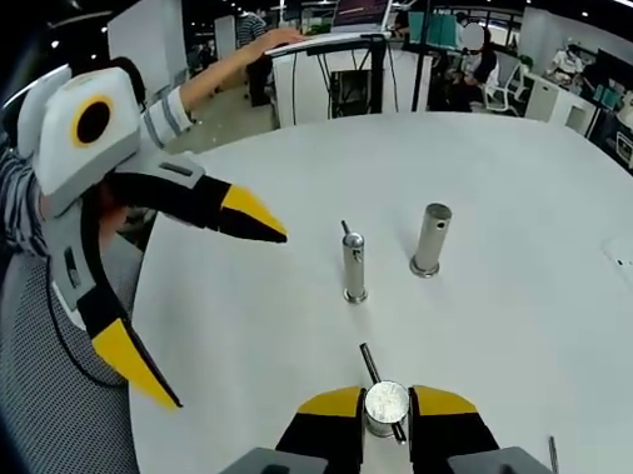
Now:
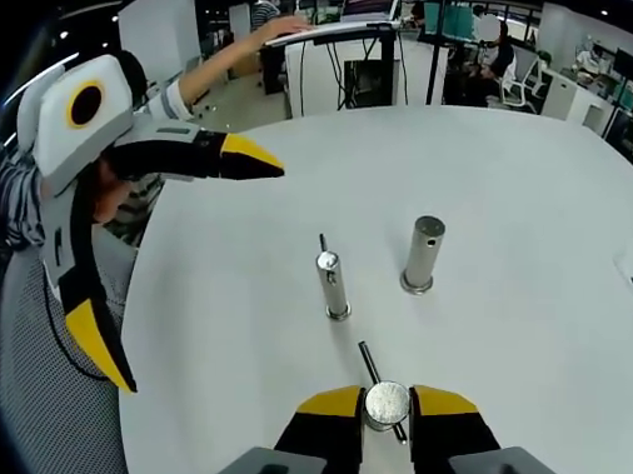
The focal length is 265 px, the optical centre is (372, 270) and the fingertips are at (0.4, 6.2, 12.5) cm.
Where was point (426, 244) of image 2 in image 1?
[436, 227]
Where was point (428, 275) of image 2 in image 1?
[435, 261]
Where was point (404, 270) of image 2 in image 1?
[414, 255]
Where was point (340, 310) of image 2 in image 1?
[358, 293]
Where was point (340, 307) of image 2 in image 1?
[358, 290]
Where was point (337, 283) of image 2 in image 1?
[361, 262]
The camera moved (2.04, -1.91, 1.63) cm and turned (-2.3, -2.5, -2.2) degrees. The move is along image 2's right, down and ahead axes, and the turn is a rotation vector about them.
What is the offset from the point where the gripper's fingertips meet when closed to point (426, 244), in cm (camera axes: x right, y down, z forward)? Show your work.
Same point in image 1: (436, 227)
Lens distortion: small
Corrected for the turn = (436, 227) rotated by (2.3, 2.5, 2.2) degrees = (451, 218)
Parallax in y = 218 - 244 = -26 px
Pixels from centre = 218 - 270 = -52 px
Depth = (focal length * move down - pixels from centre * move ahead) / parallax = (265 * (-1.91) - (-52) * 1.63) / (-26) = (-506.15 - (-84.76)) / (-26) = -421.39 / (-26) = 16.2 cm
Right of the camera = (x - centre x) * depth / focal length = (426 - 372) * 16.2 / 265 = 3.3 cm
Down from the camera = (y - centre y) * depth / focal length = (244 - 270) * 16.2 / 265 = -1.6 cm
Offset = (right, down, depth) - fingertips = (3.3, -1.6, 16.2) - (0.4, 6.2, 12.5) = (2.9, -7.8, 3.7) cm
Between the fingers? no
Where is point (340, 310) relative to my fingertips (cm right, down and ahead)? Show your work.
Same point in image 1: (358, 293)
Lens distortion: small
Corrected for the turn = (358, 293) rotated by (2.3, 2.5, 2.2) degrees = (369, 282)
Parallax in x = 369 - 340 = 29 px
Pixels from centre = 369 - 372 = -3 px
Depth = (focal length * move right - pixels from centre * move ahead) / parallax = (265 * 2.04 - (-3) * 1.63) / 29 = (540.6 - (-4.89)) / 29 = 545.49 / 29 = 18.8 cm
Right of the camera = (x - centre x) * depth / focal length = (340 - 372) * 18.8 / 265 = -2.3 cm
Down from the camera = (y - centre y) * depth / focal length = (310 - 270) * 18.8 / 265 = 2.8 cm
Offset = (right, down, depth) - fingertips = (-2.3, 2.8, 18.8) - (0.4, 6.2, 12.5) = (-2.7, -3.4, 6.3) cm
Between the fingers? no
